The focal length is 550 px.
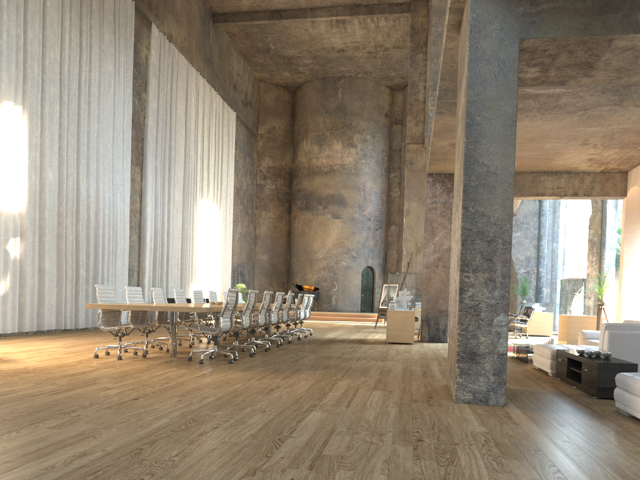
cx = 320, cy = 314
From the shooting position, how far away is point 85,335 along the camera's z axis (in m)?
11.5

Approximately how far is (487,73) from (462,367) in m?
2.65

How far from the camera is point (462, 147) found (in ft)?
16.7

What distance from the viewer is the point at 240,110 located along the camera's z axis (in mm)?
24311

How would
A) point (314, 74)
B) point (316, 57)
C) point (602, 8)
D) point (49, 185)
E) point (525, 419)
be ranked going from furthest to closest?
point (314, 74) → point (316, 57) → point (49, 185) → point (602, 8) → point (525, 419)

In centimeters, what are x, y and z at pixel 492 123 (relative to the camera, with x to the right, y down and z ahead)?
(154, -171, 491)

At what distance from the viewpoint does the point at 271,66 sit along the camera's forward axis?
25.3m

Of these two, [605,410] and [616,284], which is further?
[616,284]

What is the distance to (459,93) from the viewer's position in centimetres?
569

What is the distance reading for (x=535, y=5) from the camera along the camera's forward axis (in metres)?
4.83

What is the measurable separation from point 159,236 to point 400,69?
596 inches

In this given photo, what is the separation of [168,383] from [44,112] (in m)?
8.51

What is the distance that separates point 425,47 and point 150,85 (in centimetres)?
972

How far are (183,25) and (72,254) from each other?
33.2 feet

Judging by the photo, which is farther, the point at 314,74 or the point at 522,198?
the point at 314,74

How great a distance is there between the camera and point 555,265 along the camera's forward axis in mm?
27471

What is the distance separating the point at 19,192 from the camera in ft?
34.7

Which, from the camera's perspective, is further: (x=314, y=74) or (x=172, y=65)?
(x=314, y=74)

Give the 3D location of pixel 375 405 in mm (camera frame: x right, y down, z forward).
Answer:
(479, 793, 4755)

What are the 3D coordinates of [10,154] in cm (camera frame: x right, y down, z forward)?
(-583, -302, 1035)

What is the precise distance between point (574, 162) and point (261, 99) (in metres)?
19.4

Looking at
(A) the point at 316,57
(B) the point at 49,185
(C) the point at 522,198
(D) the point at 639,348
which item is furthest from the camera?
(A) the point at 316,57

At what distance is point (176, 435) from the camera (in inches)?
139
